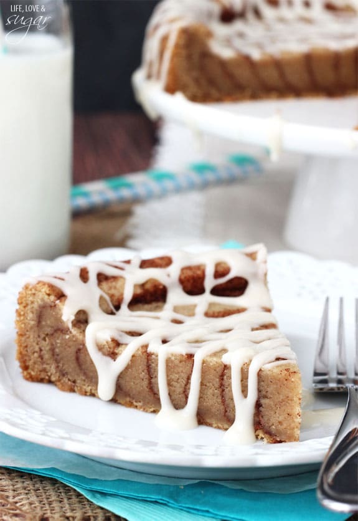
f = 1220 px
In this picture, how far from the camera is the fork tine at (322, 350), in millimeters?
470 millimetres

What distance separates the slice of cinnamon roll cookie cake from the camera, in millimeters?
444 millimetres

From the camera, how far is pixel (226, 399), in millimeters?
434 millimetres

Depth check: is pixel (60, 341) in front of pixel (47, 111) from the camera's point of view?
yes

